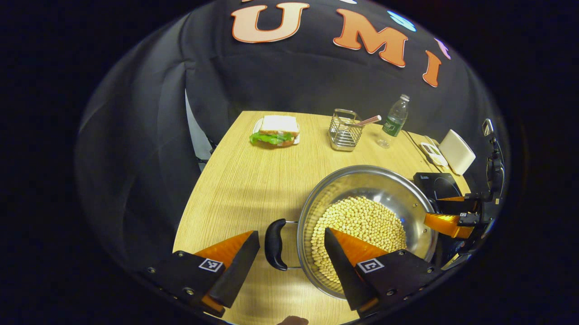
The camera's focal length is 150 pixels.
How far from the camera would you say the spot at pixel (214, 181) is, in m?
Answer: 0.283
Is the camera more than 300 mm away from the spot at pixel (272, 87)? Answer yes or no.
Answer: Yes
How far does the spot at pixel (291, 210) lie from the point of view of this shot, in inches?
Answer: 9.8
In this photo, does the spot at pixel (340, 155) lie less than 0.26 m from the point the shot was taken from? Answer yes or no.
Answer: No
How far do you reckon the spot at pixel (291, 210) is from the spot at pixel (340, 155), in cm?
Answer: 21.7
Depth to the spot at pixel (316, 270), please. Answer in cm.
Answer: 14.7
